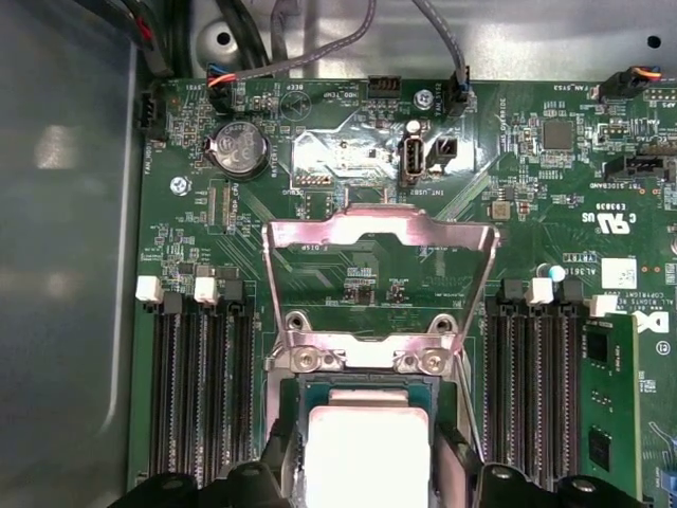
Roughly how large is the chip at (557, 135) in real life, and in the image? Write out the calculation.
Physical size ≈ 1.1 cm
Opposite edges: (543, 135), (572, 135)
Apparent size = 572 - 543 = 29 px
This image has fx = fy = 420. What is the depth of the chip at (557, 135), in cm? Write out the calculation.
Distance = focal length · physical size / apparent size = 420 · 1.1 / 29 = 15.9 cm
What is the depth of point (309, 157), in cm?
16.3
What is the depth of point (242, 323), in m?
0.16
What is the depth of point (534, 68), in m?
0.18
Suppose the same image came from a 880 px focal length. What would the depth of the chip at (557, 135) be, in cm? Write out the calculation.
Distance = focal length · physical size / apparent size = 880 · 1.1 / 29 = 33.4 cm
